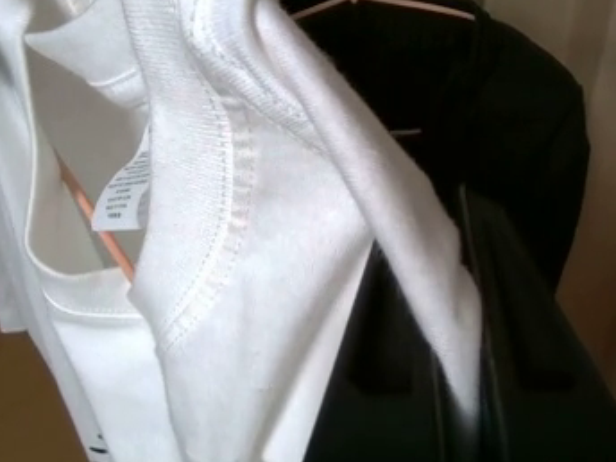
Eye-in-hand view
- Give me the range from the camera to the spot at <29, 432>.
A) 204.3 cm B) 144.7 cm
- B
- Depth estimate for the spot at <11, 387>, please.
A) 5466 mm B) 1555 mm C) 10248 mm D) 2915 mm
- B
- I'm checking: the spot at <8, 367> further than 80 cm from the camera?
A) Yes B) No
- A
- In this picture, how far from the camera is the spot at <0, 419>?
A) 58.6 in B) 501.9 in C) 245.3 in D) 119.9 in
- A
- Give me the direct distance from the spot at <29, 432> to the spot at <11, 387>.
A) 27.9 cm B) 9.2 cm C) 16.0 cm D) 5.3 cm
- C
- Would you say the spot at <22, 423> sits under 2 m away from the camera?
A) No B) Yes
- B
